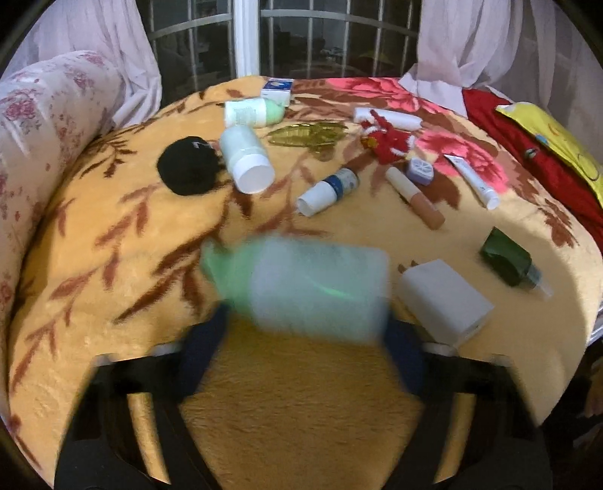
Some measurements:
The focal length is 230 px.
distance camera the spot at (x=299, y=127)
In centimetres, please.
24.6 centimetres
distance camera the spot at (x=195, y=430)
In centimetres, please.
7.4 centimetres
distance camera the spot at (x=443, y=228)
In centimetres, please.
19.8 centimetres
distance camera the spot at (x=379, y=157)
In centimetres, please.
24.8 centimetres
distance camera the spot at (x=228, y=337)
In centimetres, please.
11.2 centimetres
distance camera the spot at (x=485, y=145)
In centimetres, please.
35.4 centimetres
